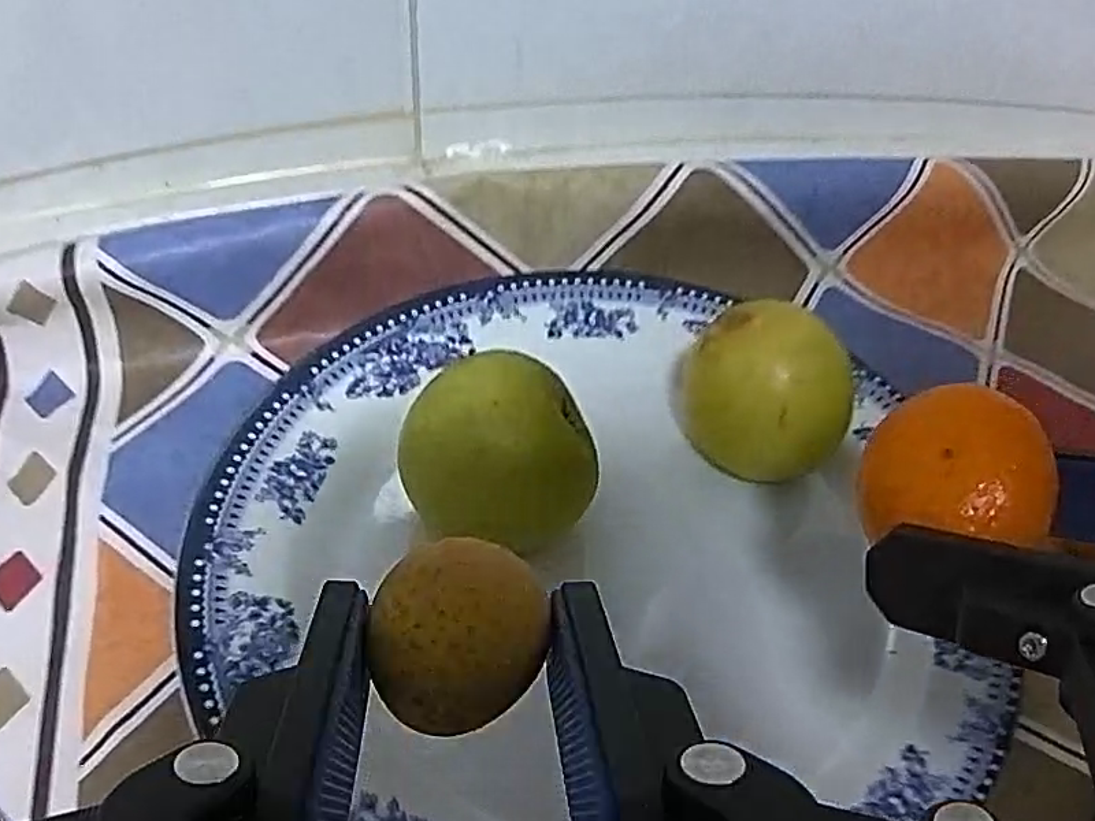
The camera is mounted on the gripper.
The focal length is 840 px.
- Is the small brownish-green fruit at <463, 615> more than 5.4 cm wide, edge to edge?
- no
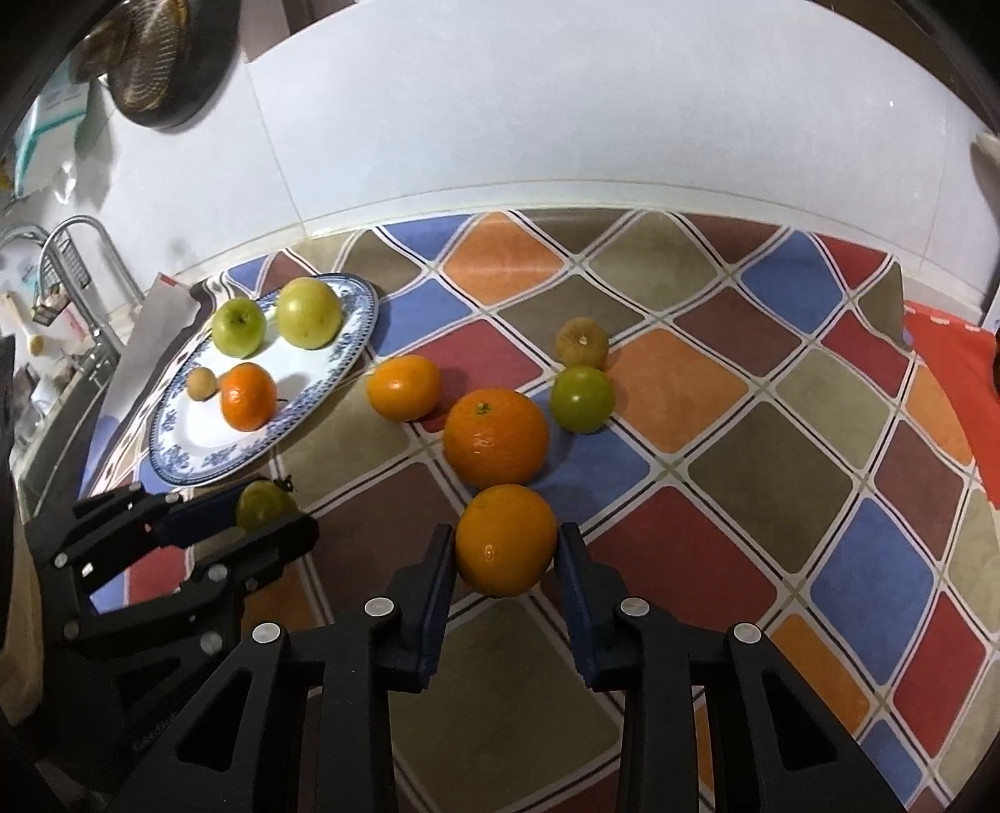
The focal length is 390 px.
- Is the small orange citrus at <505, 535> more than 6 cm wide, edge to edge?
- no
